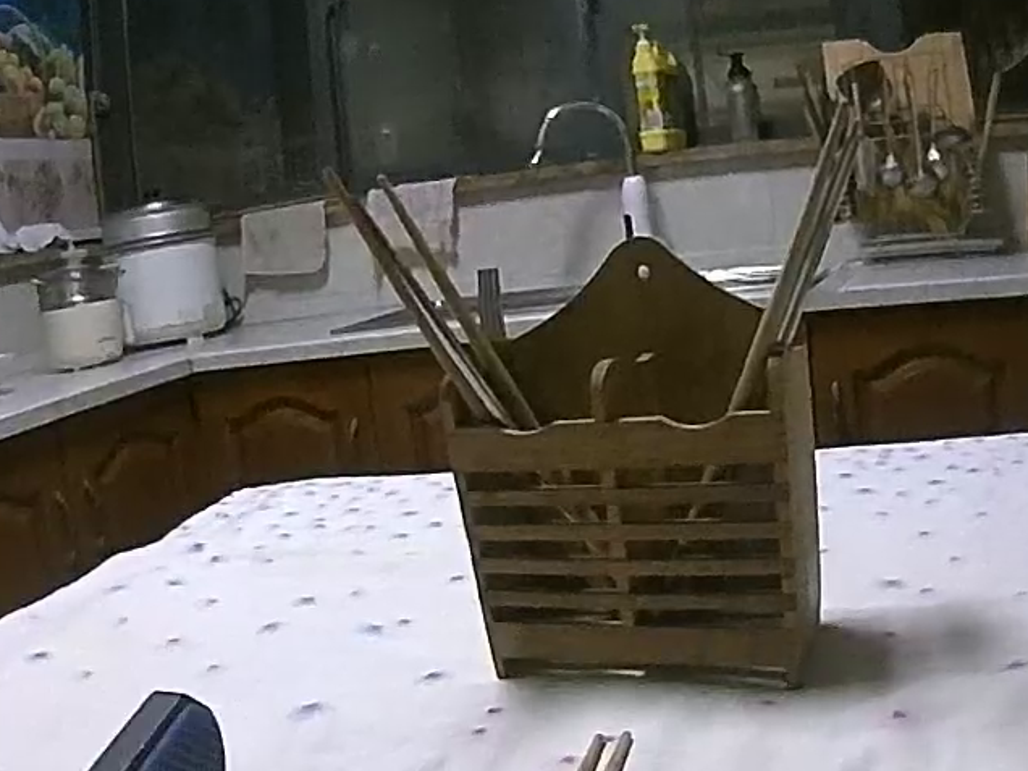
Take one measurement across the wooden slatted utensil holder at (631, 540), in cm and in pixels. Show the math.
True size ≈ 19.2 cm
Opposite edges: (634, 240), (634, 669)
Size in the image = 669 - 240 = 429 px
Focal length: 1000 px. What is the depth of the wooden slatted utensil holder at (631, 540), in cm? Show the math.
Depth = focal length * true size / size in the image = 1000 * 19.2 / 429 = 44.8 cm
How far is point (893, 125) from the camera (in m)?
1.701
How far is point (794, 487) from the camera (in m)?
0.390
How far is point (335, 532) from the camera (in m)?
0.683
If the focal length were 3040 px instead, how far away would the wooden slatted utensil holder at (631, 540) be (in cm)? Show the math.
Depth = focal length * true size / size in the image = 3040 * 19.2 / 429 = 136.1 cm
